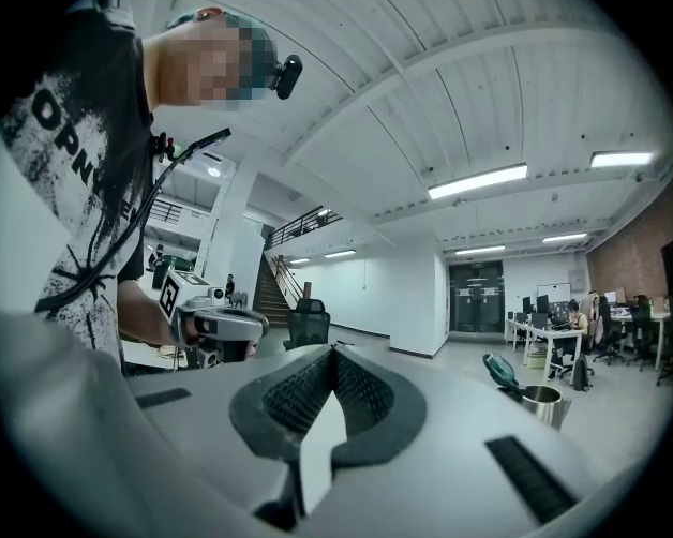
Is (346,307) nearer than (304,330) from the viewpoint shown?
No

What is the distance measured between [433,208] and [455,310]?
4173 millimetres

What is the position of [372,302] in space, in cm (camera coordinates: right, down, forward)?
(98.3, 92.9, 429.8)

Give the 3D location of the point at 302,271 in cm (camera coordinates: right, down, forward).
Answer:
(-142.3, 11.4, 667.9)

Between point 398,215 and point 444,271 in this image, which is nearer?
point 398,215

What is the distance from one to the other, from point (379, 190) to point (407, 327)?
3039 mm

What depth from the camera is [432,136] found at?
4.235 ft

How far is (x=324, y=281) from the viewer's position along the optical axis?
5754 millimetres

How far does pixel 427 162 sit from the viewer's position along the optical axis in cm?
165.2

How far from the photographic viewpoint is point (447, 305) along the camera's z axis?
456.8cm

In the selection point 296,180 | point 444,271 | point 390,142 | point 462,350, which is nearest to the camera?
point 390,142

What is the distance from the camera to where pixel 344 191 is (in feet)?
8.333

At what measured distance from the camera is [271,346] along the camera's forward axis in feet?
8.550

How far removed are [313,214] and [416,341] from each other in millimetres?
4712

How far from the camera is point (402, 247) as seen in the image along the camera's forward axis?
3.986 meters

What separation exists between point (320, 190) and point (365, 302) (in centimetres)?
322.3

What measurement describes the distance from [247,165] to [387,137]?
1.606m

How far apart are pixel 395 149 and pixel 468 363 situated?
3.958 m

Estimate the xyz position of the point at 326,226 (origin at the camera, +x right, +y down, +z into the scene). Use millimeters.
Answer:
(-281, -1166, 4319)

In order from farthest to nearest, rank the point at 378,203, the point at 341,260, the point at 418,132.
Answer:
the point at 341,260
the point at 378,203
the point at 418,132

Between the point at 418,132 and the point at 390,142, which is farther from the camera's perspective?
the point at 390,142

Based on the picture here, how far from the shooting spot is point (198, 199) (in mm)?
1153

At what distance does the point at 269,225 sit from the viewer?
752.9 cm
